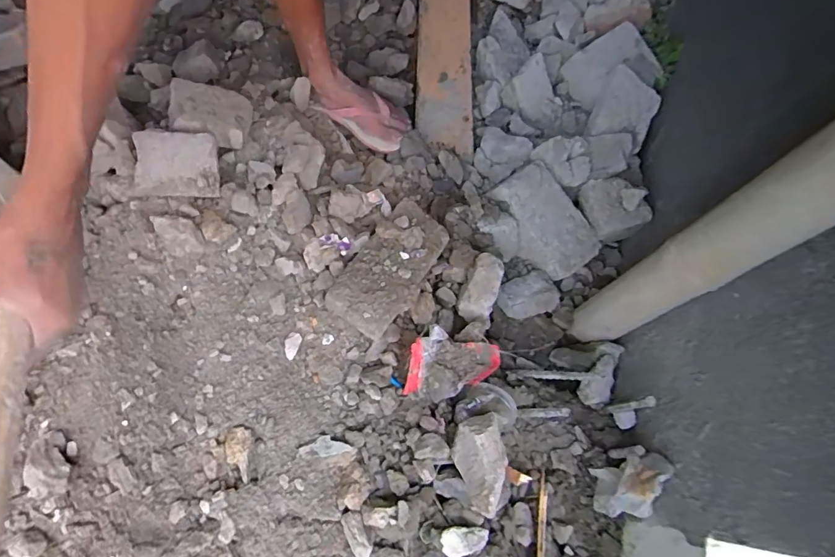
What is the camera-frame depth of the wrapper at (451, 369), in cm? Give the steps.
Edge pixels: (408, 362), (501, 362)
True size across the view ≈ 13.3 cm
Apparent size = 501 - 408 = 93 px
Focal length ≈ 470 px
Distance from the camera = focal length × true size / apparent size = 470 × 13.3 / 93 = 67.2 cm
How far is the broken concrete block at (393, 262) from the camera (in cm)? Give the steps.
Edge pixels: (431, 217), (349, 323)
True size across the view ≈ 20.8 cm
Apparent size = √((431 - 349)² + (323 - 217)²) = 134 px
Distance from the camera = focal length × true size / apparent size = 470 × 20.8 / 134 = 73.0 cm
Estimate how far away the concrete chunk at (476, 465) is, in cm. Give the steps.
Edge pixels: (466, 420), (494, 518)
True size across the view ≈ 13.0 cm
Apparent size = √((494 - 466)² + (518 - 420)²) = 102 px
Distance from the camera = focal length × true size / apparent size = 470 × 13.0 / 102 = 59.9 cm
